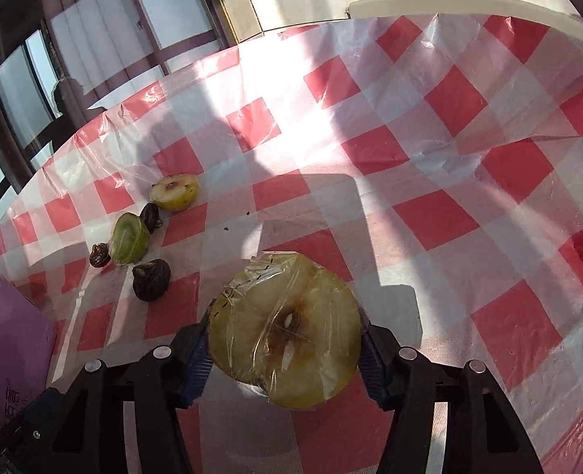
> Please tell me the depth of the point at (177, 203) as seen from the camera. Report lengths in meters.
0.27 meters.
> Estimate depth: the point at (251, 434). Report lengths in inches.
4 inches.
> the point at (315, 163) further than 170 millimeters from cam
Yes.
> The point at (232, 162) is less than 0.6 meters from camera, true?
Yes.
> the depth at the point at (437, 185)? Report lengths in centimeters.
20 centimeters.
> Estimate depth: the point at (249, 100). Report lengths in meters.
0.27 meters.
